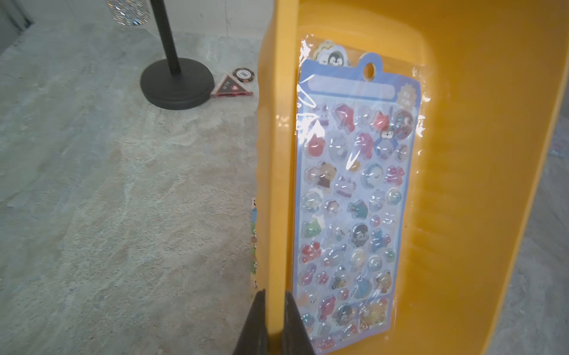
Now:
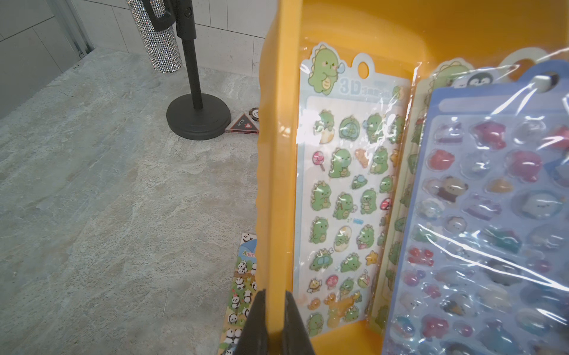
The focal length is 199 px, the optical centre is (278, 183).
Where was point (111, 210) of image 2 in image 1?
[99, 196]
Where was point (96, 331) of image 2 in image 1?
[112, 322]
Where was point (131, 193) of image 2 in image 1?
[118, 175]
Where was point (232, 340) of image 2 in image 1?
hidden
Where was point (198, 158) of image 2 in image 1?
[187, 128]
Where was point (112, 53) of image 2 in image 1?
[59, 25]
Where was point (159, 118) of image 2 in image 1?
[133, 91]
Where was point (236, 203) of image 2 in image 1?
[239, 169]
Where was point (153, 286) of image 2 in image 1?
[166, 267]
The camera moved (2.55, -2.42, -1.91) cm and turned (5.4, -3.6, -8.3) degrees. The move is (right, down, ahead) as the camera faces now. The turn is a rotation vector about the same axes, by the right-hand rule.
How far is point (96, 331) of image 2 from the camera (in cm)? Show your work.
Same point in image 1: (112, 322)
Lens distortion: small, but non-square pixels can throw off triangulation
Depth ≈ 18.4 cm
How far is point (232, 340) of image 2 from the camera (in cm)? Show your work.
Same point in image 1: hidden, so can't triangulate
Depth ≈ 19.5 cm
